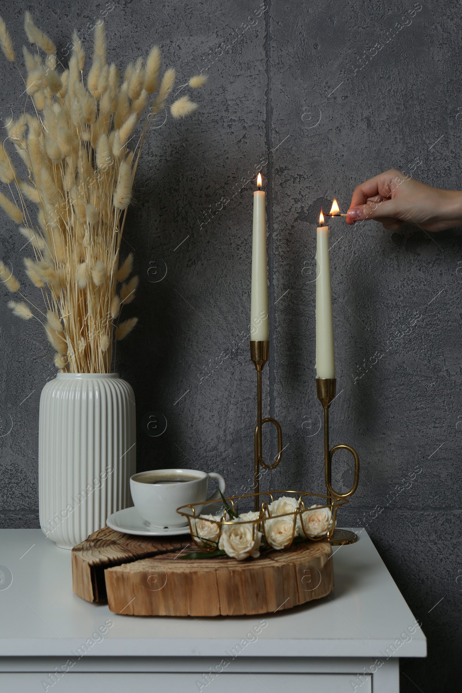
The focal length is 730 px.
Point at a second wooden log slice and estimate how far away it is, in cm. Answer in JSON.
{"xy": [221, 583], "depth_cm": 74.2}
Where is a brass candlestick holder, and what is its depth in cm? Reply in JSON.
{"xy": [260, 364], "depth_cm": 99.8}
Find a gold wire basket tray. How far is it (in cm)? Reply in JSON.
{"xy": [266, 518], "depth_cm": 79.0}
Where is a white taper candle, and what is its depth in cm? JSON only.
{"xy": [324, 305], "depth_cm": 96.4}
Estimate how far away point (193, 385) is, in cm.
112.0
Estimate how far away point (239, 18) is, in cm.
112.8
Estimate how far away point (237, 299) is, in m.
1.125
